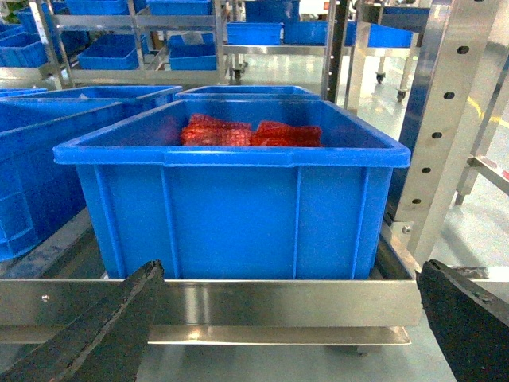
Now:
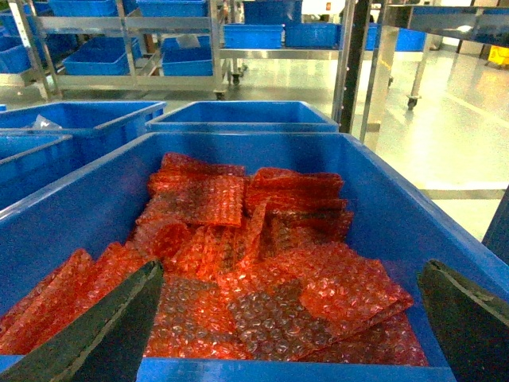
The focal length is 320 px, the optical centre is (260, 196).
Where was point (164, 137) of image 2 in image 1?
[190, 103]
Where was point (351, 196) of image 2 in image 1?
[328, 140]
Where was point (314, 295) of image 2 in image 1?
hidden
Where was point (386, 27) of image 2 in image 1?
[360, 23]
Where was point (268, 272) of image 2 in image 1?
hidden
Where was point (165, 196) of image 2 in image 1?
[194, 140]
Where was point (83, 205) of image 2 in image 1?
[149, 133]
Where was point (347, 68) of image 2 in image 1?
[331, 56]
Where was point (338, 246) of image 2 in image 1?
hidden
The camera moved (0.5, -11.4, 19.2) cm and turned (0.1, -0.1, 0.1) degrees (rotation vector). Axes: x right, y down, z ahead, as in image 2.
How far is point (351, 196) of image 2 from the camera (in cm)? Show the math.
In image 1: (328, 140)
Lens distortion: small
Corrected for the turn = (328, 140) rotated by (-0.1, 0.1, -0.1) degrees = (328, 140)
Shift in y = 140 - 196 = -56 px
Pixels from centre = 140 - 196 = -56 px
Depth = (focal length * move down - pixels from centre * move ahead) / shift = (320 * (-11.4) - (-56) * 19.2) / (-56) = (-3648 - (-1075.2)) / (-56) = -2572.8 / (-56) = 45.9 cm
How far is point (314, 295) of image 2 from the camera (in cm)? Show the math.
In image 1: hidden, so can't triangulate
Depth ≈ 26.4 cm
